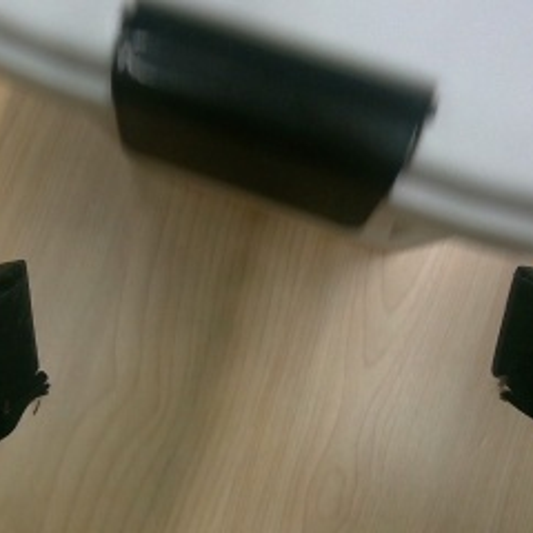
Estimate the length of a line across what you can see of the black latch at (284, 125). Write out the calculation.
Physical size ≈ 6.6 cm
Edge pixels: (112, 73), (407, 163)
Size in the image = √((407 - 112)² + (163 - 73)²) = 308 px
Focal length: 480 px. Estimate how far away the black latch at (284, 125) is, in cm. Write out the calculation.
Depth = focal length × physical size / size in the image = 480 × 6.6 / 308 = 10.3 cm
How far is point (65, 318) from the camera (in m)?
0.251
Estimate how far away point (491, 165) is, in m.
0.098
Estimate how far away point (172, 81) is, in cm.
10.3
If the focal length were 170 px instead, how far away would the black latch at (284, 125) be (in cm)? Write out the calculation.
Depth = focal length × physical size / size in the image = 170 × 6.6 / 308 = 3.6 cm
